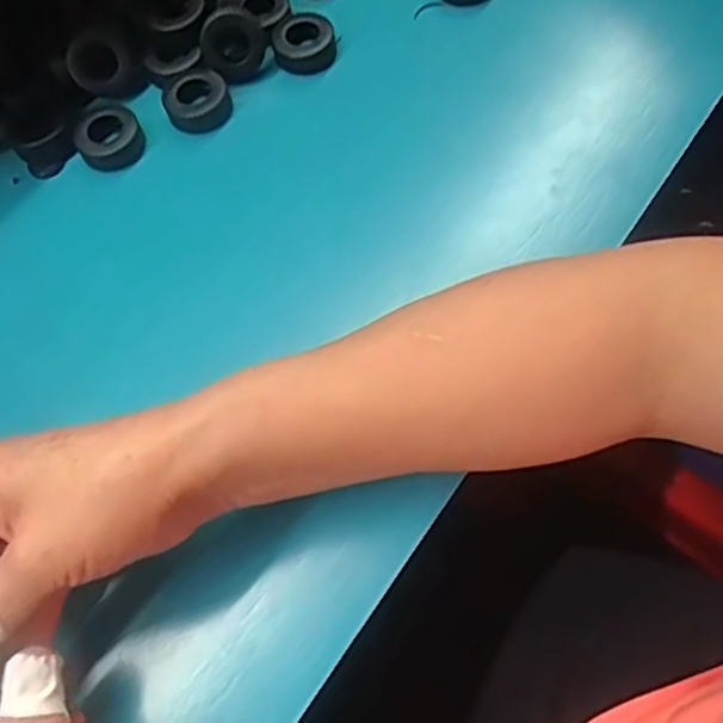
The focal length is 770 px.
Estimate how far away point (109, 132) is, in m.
0.44
